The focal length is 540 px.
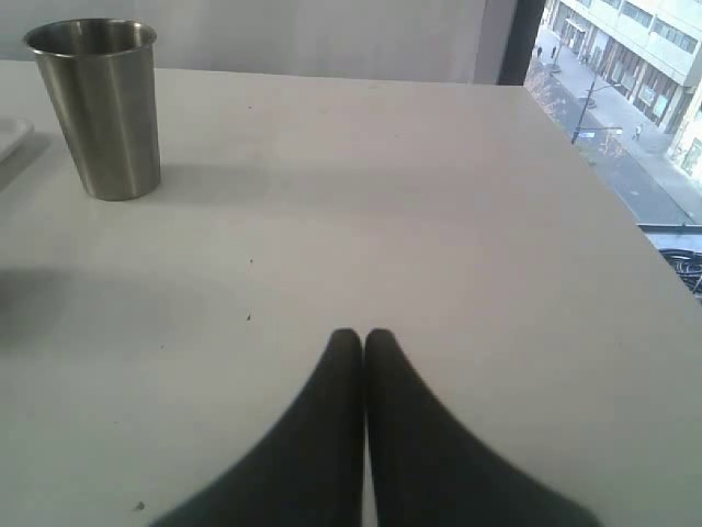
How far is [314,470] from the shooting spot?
2.63 inches

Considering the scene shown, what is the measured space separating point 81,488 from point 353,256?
22.0 cm

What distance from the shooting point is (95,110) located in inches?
14.77

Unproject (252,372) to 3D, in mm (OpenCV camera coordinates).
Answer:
(-54, 76, 300)

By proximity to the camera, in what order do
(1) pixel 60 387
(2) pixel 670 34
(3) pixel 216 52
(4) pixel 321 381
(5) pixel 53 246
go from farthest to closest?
(2) pixel 670 34, (3) pixel 216 52, (5) pixel 53 246, (1) pixel 60 387, (4) pixel 321 381

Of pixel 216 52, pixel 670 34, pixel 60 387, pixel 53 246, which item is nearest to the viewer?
pixel 60 387

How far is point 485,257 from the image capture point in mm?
410

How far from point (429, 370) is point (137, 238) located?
22.8cm

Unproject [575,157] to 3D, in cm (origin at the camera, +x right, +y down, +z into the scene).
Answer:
(23.6, -8.1, 57.1)

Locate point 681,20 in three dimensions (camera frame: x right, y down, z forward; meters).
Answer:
(1.054, -0.682, 1.730)

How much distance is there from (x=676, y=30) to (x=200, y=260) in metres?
1.908

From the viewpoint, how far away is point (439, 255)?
40.6 cm

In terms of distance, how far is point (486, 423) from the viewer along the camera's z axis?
0.286 meters

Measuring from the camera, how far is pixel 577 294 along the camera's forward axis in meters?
0.381

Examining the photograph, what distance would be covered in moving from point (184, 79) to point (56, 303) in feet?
1.339

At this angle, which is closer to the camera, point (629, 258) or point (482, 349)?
point (482, 349)

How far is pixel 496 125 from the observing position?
62.8 cm

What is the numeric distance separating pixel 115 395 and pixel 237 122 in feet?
1.173

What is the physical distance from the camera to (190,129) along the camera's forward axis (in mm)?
553

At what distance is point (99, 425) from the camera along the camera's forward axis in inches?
10.49

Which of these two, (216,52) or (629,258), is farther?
(216,52)

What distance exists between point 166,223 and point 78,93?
106 mm
